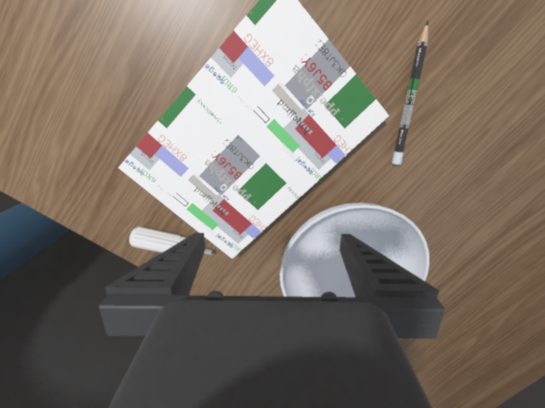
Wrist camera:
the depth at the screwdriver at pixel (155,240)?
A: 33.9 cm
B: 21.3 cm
A
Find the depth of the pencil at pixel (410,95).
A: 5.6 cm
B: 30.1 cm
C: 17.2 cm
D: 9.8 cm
B
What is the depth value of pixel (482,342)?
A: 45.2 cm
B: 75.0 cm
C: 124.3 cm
A
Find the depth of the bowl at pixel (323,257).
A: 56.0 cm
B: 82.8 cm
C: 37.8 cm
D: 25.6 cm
C
